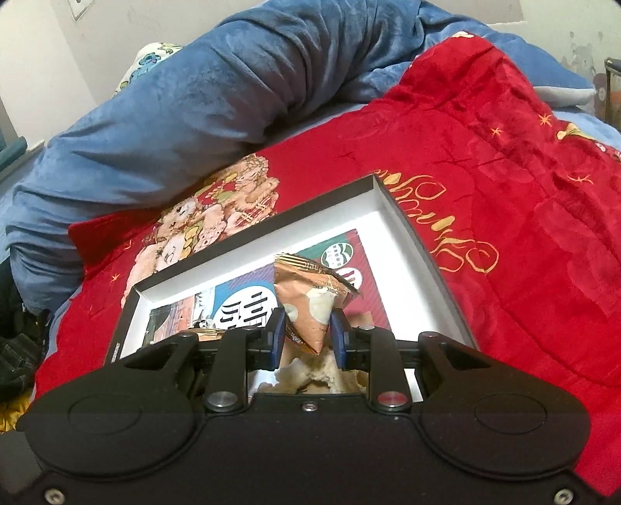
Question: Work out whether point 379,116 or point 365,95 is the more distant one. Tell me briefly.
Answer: It's point 365,95.

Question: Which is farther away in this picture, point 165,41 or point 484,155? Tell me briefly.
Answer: Point 165,41 is farther.

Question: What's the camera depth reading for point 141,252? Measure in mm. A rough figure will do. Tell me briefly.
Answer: Roughly 467 mm.

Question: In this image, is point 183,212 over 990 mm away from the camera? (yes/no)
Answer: no

